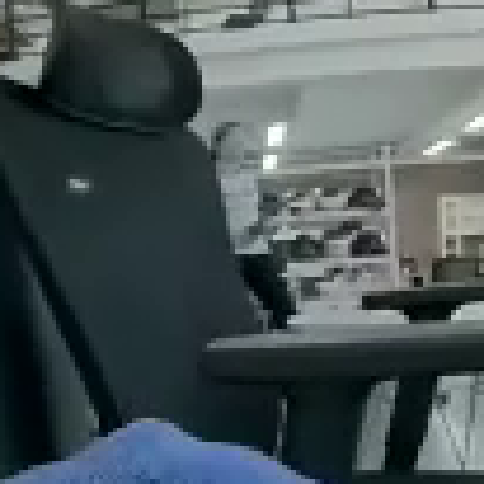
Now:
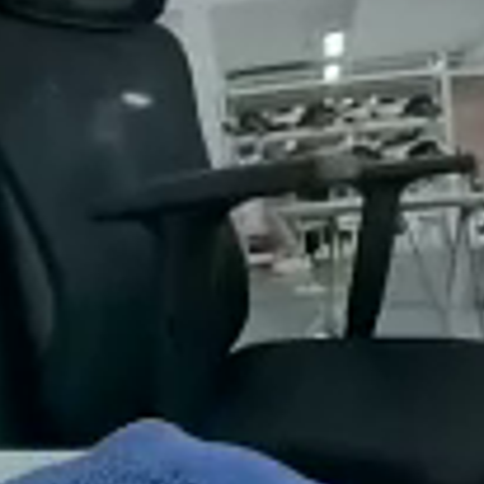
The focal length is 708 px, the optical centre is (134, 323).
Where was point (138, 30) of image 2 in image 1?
[171, 134]
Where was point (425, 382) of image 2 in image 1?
out of view
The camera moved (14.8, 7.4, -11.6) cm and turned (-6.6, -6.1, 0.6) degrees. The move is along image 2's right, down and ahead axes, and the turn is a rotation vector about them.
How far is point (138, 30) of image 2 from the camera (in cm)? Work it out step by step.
Match in image 1: (171, 134)
Lens distortion: too large to triangulate
Estimated depth ≈ 110.2 cm
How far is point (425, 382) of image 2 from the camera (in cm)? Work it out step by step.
Match in image 1: out of view, so can't triangulate
Estimated depth ≈ 81.5 cm
